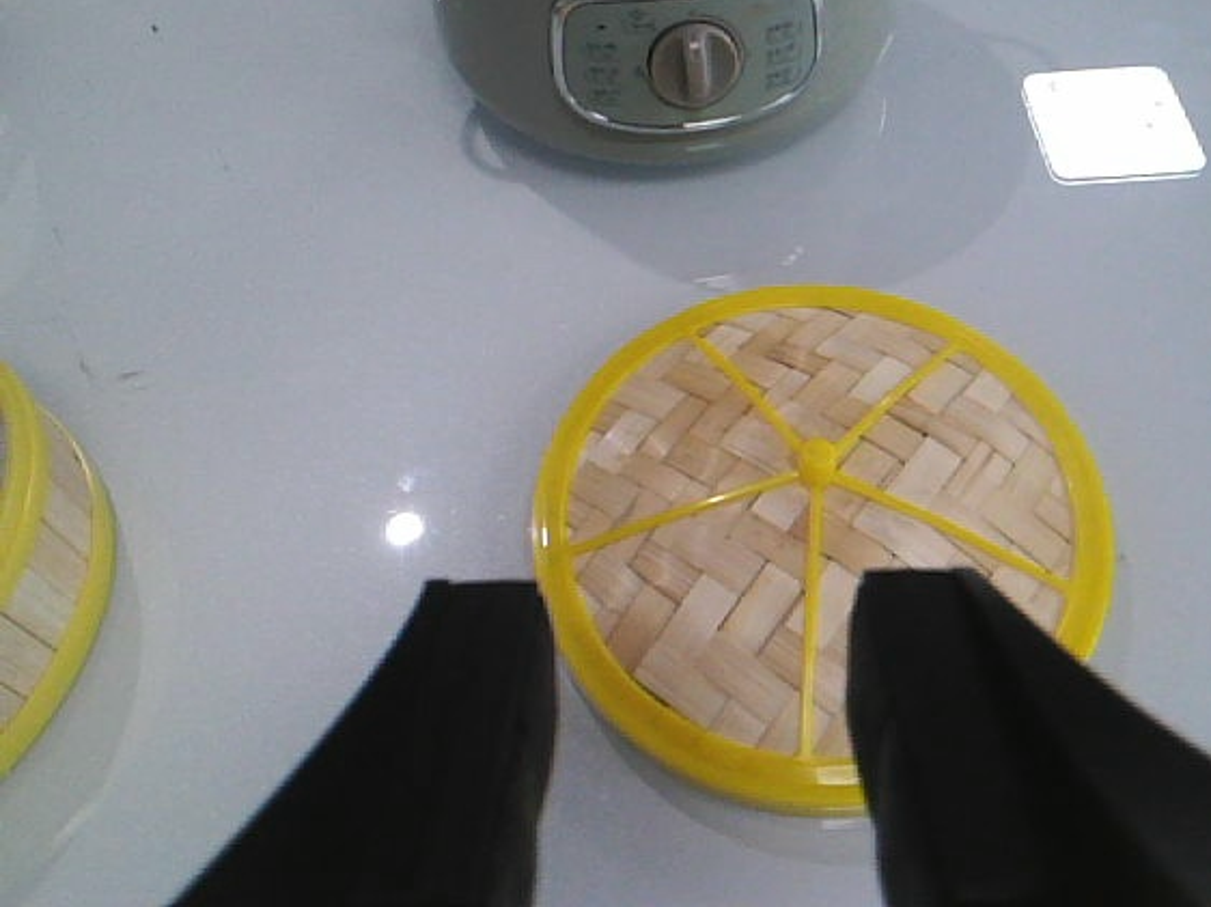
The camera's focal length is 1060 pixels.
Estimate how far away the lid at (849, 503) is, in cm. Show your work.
Actual size: about 22.1 cm
Edges: (584, 686), (1036, 376)
Apparent size = sqrt((1036 - 584)^2 + (686 - 376)^2) = 548 px
Distance from the camera = focal length * actual size / apparent size = 1060 * 22.1 / 548 = 42.7 cm
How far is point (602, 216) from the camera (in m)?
0.538
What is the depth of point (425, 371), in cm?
48.3
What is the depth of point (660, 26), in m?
0.455
